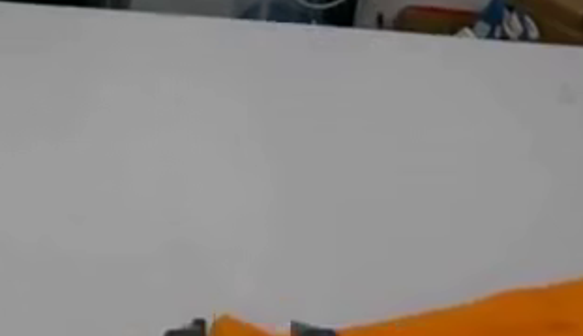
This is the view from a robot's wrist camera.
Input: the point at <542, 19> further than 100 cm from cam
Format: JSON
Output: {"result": true}
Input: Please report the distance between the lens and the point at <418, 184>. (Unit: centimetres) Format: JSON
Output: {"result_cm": 46.2}
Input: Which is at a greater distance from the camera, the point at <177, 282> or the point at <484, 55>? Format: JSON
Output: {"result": "point at <484, 55>"}
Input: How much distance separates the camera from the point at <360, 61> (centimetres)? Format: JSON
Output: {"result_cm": 63.7}
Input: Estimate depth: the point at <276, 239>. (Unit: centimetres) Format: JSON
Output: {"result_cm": 37.1}
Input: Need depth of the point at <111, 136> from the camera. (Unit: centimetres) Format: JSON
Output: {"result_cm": 41.8}
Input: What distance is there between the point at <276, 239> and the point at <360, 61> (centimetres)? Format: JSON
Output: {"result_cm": 31.5}
